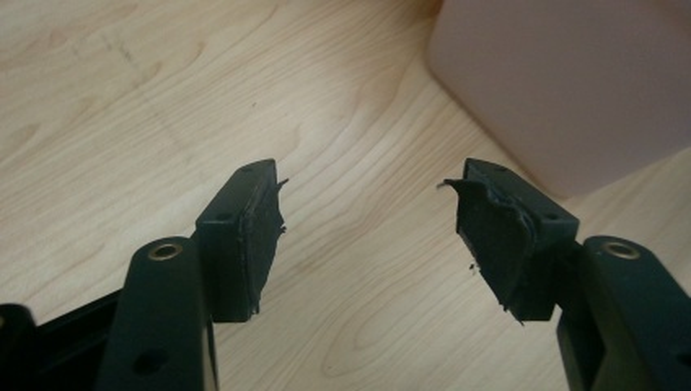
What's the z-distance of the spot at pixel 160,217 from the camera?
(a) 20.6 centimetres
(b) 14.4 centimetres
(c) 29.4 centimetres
a

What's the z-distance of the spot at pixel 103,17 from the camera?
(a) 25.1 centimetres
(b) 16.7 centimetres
a

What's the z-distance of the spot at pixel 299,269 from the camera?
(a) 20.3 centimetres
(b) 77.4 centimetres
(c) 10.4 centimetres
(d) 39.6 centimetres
a

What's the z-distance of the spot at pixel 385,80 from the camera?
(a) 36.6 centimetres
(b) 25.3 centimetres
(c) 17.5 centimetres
b

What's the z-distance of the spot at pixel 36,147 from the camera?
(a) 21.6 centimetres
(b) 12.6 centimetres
a

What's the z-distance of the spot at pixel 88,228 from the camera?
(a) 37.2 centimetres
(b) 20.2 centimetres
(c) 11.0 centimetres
b

